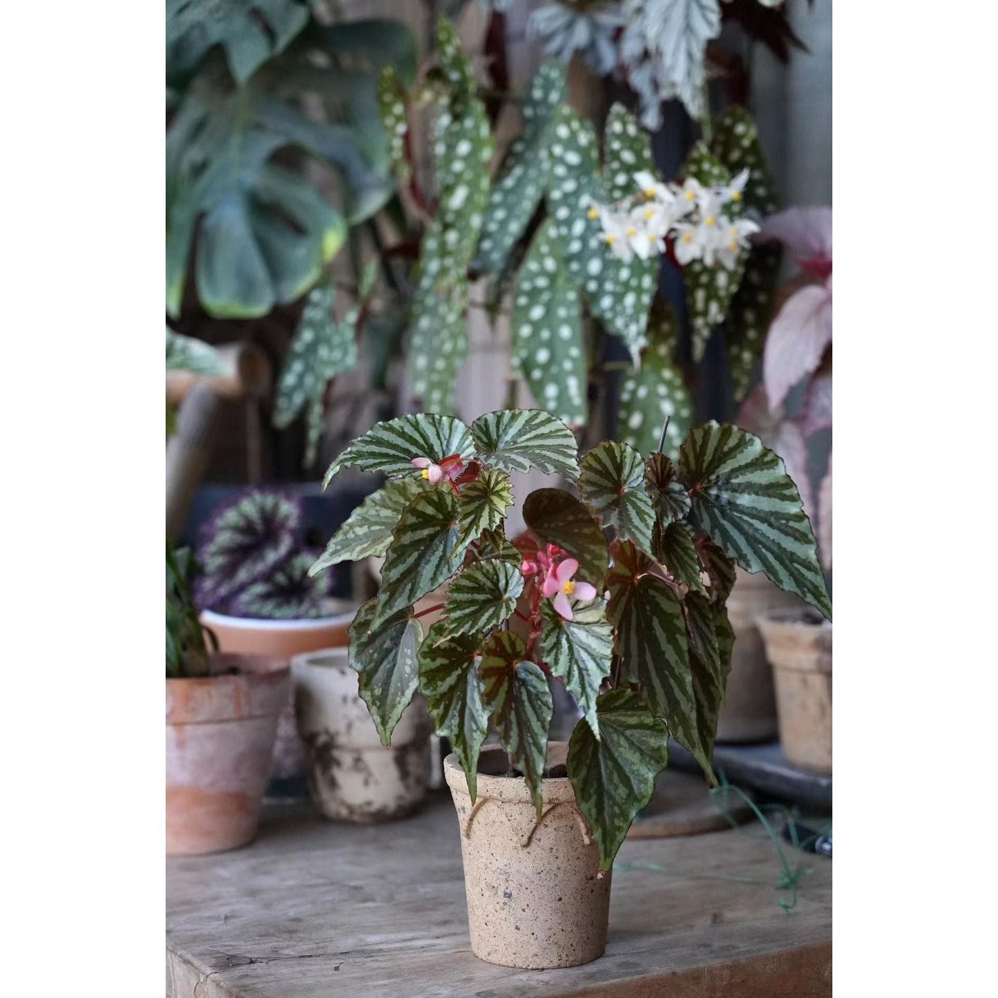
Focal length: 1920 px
Operator: I'm about to grab the potted begonia plant at pixel (560, 632). How wide is it? Give it in meters. Leave out the unit.
Robot: 0.33
Operator: Guess the length of the polka dot begonia leaf at pixel (760, 257). Give it in meters. Leave out the unit.
Robot: 0.26
Operator: What does the clay planter at pixel (528, 868) measure across? Give it in meters. Leave out the unit.
Robot: 0.09
Operator: Can you tell me whether the polka dot begonia leaf at pixel (760, 257) or the clay planter at pixel (528, 868) is closer to the camera?
Robot: clay planter
Operator: I'd like the real length of the clay planter at pixel (528, 868), please. Give it in meters. Leave out the unit.
Robot: 0.15
